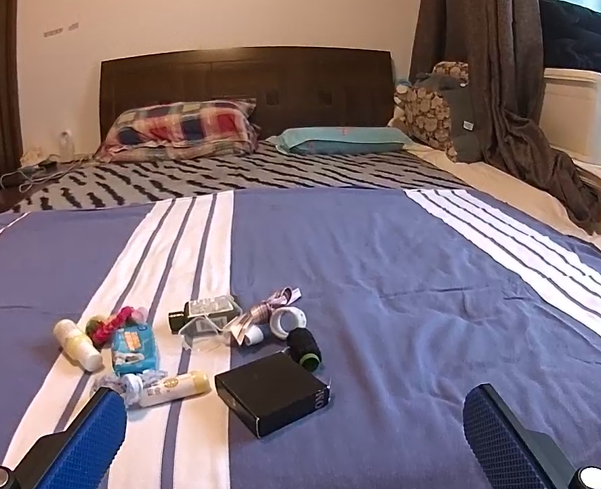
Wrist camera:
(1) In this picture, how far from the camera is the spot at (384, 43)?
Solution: 1999 mm
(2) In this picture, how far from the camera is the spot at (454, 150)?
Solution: 1603 mm
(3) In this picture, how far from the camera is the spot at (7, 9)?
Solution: 1611 mm
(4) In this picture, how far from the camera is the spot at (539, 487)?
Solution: 63 mm
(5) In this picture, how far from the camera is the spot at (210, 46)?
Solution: 1923 mm
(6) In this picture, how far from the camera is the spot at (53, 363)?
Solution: 388 mm
